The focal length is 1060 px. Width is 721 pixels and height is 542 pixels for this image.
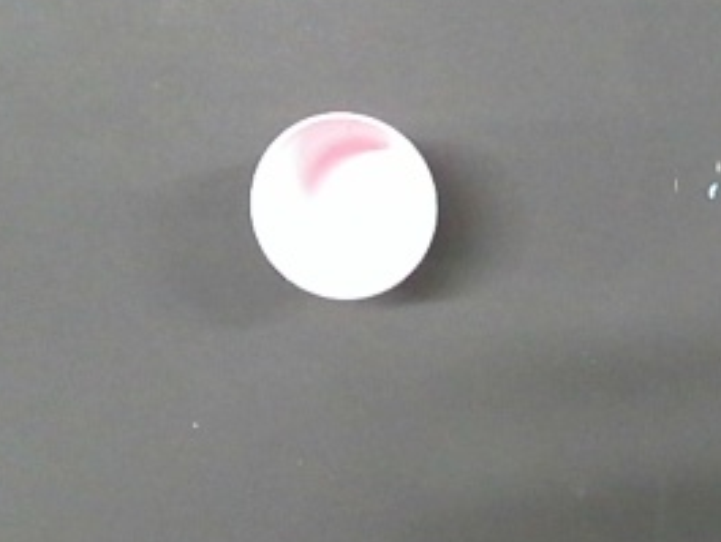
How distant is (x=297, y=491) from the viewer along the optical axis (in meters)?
0.548

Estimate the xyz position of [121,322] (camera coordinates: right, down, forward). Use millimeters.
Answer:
(-118, 27, 539)

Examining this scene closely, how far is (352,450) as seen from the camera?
54.2 centimetres

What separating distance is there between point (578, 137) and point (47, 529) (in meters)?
0.340

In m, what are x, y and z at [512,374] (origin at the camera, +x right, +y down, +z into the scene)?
(0.077, 0.053, 0.529)

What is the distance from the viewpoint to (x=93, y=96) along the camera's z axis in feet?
1.714

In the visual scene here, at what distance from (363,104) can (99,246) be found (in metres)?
0.146

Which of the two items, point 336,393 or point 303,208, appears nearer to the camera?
point 303,208

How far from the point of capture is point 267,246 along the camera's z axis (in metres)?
0.447

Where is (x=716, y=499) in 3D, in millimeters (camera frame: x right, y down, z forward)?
(188, 120, 531)

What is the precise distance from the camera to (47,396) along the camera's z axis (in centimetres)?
54.9

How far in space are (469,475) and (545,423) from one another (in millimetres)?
48

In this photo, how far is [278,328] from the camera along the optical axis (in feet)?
1.752

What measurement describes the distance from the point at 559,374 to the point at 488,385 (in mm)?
36

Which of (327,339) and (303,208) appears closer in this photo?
(303,208)

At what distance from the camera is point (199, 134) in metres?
0.522

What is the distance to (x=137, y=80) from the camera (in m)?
0.519

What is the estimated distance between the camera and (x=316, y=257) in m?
0.458

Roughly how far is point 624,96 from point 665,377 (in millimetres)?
140

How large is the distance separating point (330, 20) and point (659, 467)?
0.274 metres
